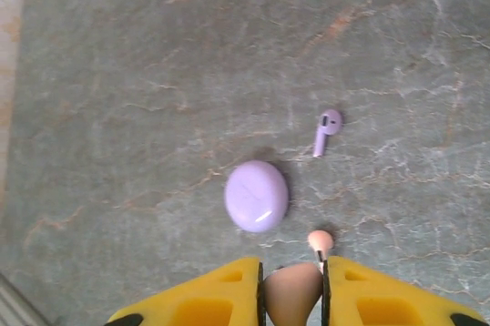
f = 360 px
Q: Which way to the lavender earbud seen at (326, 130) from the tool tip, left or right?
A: right
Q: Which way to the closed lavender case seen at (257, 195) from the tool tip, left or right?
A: left
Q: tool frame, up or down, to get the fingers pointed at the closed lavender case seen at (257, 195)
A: down
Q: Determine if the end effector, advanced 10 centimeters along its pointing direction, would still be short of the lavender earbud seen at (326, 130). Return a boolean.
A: true
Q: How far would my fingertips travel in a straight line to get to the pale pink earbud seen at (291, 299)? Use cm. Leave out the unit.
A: 0.9
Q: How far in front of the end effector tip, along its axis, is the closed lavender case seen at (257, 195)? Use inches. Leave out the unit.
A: 5.1
